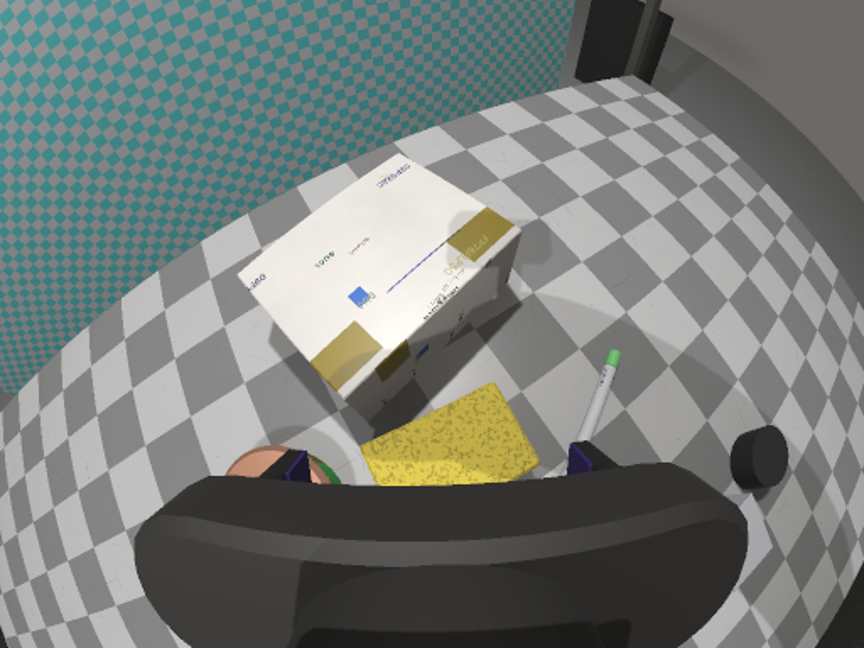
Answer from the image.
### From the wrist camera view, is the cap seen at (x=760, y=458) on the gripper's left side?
no

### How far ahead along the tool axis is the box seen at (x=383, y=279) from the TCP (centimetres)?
8.7

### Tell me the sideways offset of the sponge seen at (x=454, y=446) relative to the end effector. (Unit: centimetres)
1.0 right

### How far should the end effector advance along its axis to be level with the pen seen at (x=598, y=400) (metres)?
0.103

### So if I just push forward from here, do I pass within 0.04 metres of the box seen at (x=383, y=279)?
no

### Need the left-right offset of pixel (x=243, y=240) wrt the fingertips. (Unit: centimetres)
18.7 left

